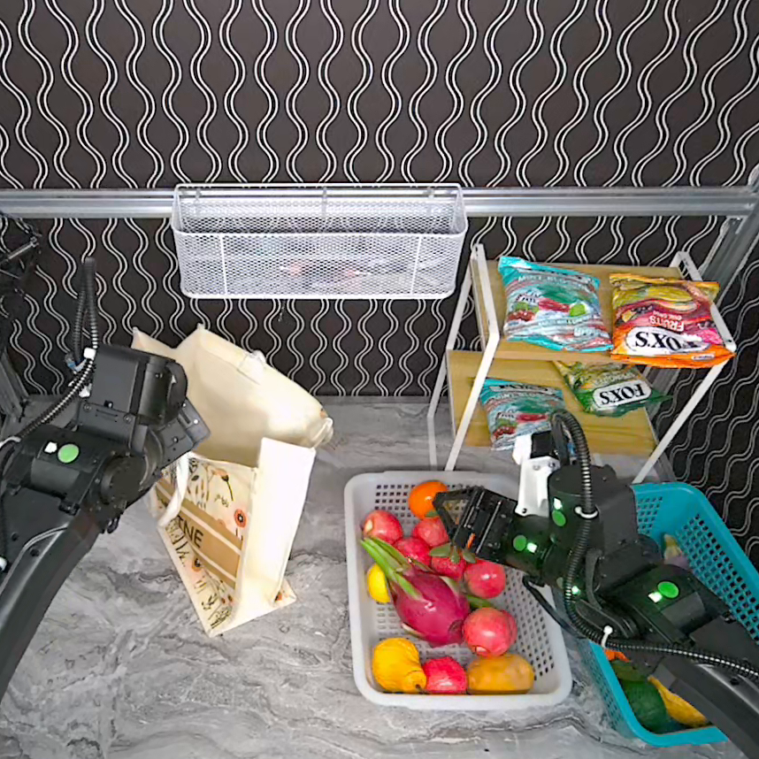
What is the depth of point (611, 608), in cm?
54.1
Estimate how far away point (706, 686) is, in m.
0.493
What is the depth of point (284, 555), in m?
0.893
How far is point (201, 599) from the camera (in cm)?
97.0
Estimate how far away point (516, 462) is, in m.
0.695
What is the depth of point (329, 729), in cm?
85.9
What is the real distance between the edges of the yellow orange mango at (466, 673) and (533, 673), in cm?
8.4
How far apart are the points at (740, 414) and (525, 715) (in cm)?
56.8
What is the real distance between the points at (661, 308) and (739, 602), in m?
0.418
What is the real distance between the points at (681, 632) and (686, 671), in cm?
2.9
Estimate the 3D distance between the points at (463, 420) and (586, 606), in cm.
40.5
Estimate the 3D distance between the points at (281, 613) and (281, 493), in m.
0.220
